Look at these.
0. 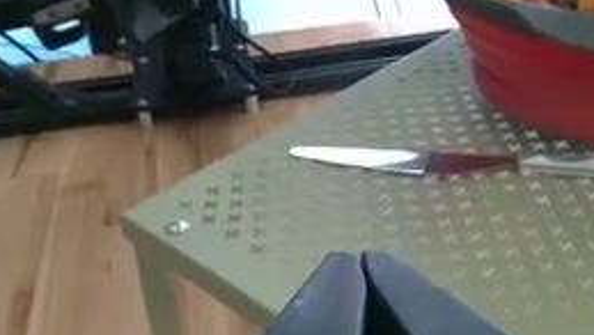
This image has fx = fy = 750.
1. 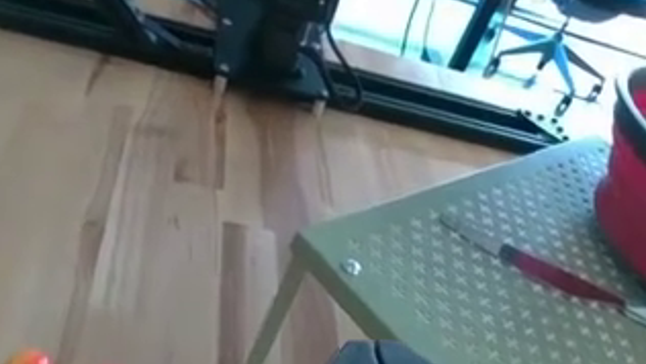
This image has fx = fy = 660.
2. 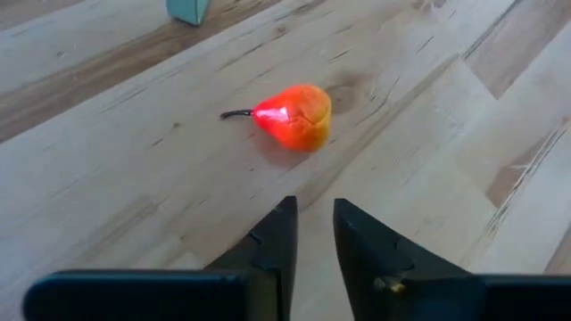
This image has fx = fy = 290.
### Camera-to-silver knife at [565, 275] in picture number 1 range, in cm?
35.8 centimeters

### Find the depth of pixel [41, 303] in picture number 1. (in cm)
41.8 centimeters

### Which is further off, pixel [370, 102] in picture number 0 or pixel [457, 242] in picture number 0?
pixel [370, 102] in picture number 0

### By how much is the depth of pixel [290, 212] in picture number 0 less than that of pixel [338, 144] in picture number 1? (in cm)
36.4 centimeters

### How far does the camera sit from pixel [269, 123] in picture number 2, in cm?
12.7 centimeters

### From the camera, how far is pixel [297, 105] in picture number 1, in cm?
72.8 centimeters

